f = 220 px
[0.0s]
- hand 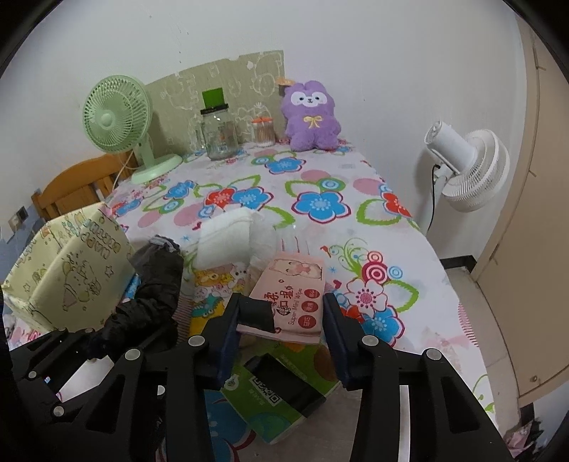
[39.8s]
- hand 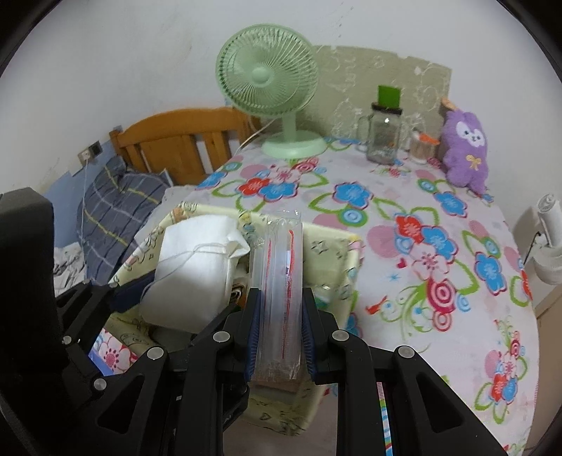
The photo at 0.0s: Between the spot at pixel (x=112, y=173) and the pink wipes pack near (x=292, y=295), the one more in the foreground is the pink wipes pack near (x=292, y=295).
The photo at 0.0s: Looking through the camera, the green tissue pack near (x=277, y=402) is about 4in away.
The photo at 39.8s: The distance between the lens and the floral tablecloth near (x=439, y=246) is 10in.
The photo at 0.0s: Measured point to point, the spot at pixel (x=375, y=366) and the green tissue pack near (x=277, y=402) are 3in apart.
